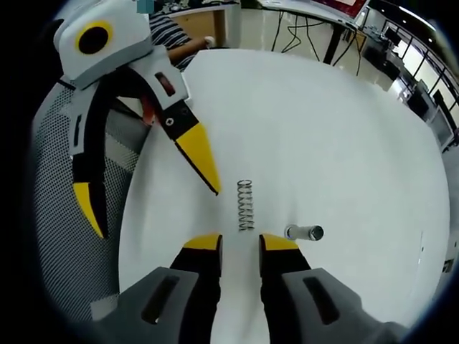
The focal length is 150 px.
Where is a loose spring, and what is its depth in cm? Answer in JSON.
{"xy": [244, 205], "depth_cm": 15.4}
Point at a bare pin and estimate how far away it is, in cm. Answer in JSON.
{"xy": [305, 232], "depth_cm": 9.9}
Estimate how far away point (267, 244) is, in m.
0.083
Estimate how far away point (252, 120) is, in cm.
20.1
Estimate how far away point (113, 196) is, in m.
0.162
